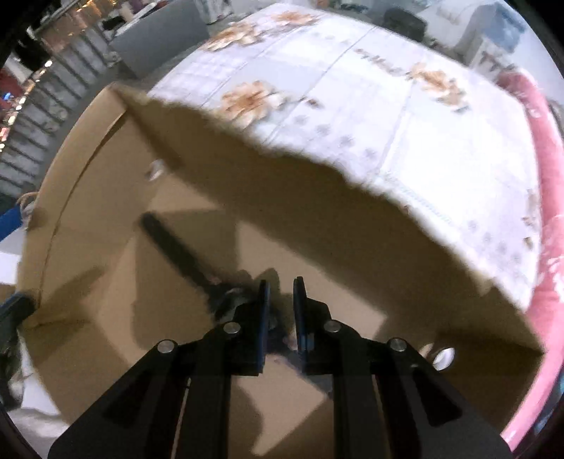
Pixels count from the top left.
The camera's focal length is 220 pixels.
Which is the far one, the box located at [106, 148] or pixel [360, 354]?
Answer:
That's the box located at [106, 148].
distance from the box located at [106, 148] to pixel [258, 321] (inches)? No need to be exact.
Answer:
I get 5 inches.
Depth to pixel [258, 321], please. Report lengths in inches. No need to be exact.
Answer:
About 3 inches from the camera.
